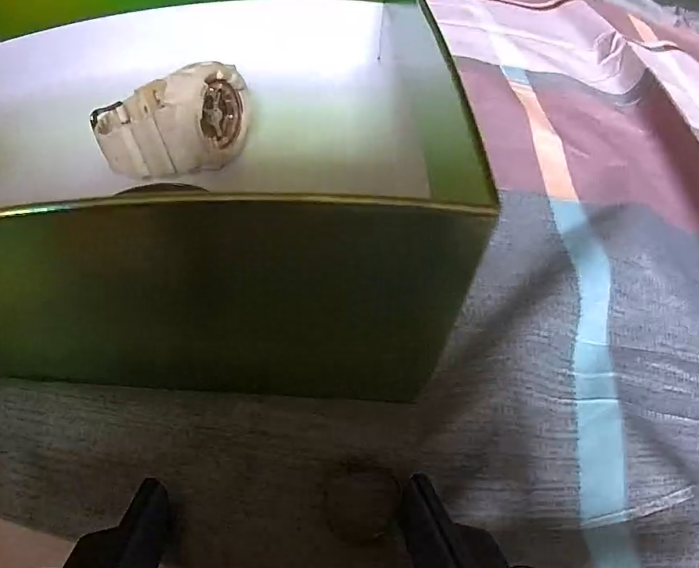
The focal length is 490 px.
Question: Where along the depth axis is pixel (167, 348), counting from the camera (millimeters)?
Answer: 110 millimeters

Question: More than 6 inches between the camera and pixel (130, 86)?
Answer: Yes

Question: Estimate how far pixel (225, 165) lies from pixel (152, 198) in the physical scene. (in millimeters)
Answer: 121 millimeters

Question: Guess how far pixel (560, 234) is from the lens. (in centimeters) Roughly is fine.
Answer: 18 centimeters

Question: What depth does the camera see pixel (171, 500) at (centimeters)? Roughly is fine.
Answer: 11 centimeters

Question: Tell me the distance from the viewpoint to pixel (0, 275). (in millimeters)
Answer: 85 millimeters

